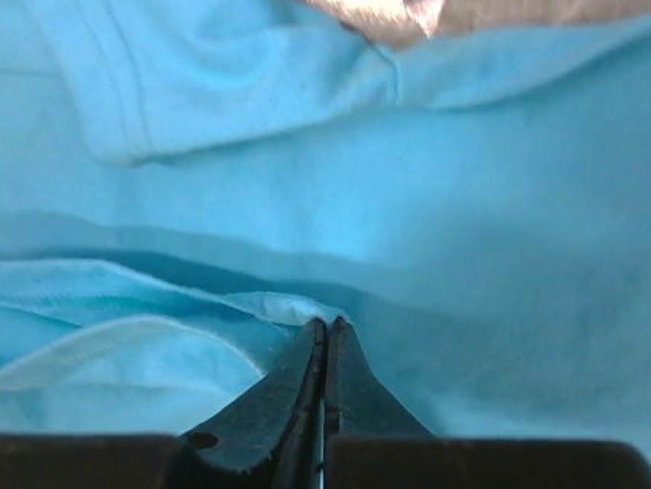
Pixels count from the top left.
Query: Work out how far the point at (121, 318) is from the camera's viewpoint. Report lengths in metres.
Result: 0.160 m
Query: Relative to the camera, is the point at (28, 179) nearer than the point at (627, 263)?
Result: nope
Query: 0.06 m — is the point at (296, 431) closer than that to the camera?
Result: nope
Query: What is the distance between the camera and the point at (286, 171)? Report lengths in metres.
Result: 0.153 m
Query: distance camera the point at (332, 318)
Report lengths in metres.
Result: 0.151 m
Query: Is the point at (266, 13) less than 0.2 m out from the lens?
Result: yep
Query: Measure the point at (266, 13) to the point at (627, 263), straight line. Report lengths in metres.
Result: 0.108 m
